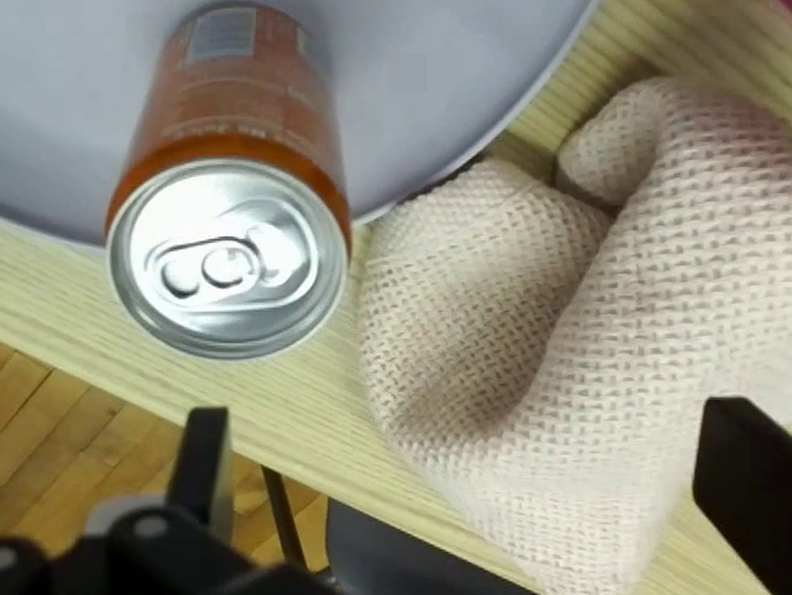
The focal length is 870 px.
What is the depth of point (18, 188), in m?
0.286
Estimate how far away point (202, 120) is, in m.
0.190
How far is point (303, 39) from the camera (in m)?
0.249
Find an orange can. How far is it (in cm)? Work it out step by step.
Location: (227, 204)
Endpoints: (120, 181), (343, 181)
Span in pixels = 343 − 120 = 223 px
True span ≈ 4.9 cm
Depth = focal length × true span ÷ span in pixels = 870 × 4.9 ÷ 223 = 19.1 cm
